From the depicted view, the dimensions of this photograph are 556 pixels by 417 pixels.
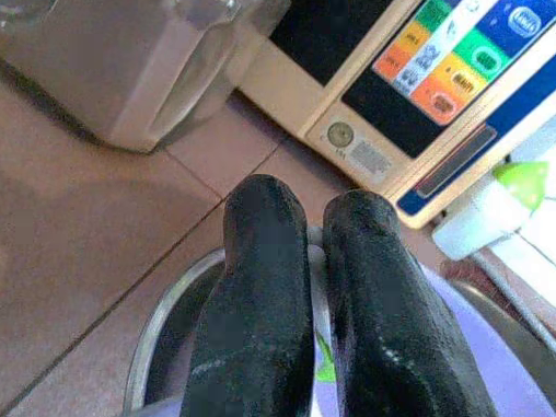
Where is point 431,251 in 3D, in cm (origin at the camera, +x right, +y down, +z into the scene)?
(14.0, 3.9, 40.2)

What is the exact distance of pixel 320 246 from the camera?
0.322 feet

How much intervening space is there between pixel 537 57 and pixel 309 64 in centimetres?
14.7

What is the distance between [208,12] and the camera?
18.8cm

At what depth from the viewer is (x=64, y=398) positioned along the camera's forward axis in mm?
147

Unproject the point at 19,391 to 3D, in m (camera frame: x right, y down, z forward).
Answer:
(-0.082, 0.058, 0.141)

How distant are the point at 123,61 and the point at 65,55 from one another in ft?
0.101

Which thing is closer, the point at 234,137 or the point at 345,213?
the point at 345,213

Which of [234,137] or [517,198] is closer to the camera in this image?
[234,137]

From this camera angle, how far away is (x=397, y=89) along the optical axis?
0.989 ft

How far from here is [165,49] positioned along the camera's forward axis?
19.3 centimetres

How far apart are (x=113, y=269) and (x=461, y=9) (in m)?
0.253

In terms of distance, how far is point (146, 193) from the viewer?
9.13 inches

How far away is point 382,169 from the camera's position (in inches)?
12.99

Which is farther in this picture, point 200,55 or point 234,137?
point 234,137

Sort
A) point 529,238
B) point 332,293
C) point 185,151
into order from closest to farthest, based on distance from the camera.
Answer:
point 332,293 → point 185,151 → point 529,238

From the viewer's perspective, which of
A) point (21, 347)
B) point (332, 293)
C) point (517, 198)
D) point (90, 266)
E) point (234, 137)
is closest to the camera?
point (332, 293)

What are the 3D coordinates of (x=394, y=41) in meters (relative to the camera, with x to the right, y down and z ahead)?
(0.078, -0.111, 0.289)

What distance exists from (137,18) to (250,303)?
166 mm

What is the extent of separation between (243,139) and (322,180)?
0.075 m

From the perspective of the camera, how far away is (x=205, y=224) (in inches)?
9.58

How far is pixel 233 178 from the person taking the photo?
286 mm

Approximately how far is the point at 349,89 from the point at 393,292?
0.265 metres
